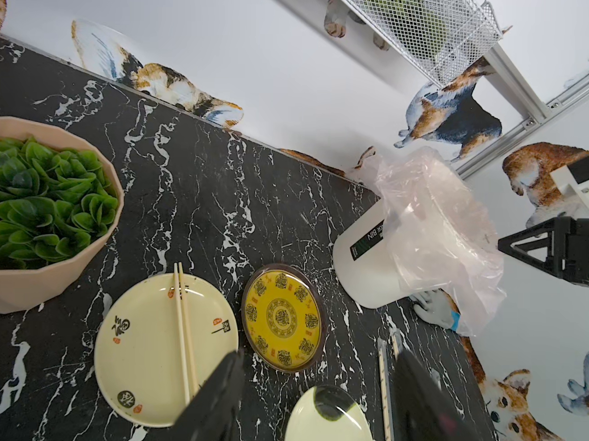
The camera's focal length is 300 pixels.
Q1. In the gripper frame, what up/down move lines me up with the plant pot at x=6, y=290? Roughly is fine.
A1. Down 7 centimeters.

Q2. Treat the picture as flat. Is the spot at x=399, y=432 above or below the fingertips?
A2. Below.

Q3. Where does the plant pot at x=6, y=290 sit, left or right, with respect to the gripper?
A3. Left.

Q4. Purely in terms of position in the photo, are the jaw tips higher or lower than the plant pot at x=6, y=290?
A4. Lower.

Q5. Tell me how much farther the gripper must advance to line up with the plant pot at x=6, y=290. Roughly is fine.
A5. 11 centimeters.

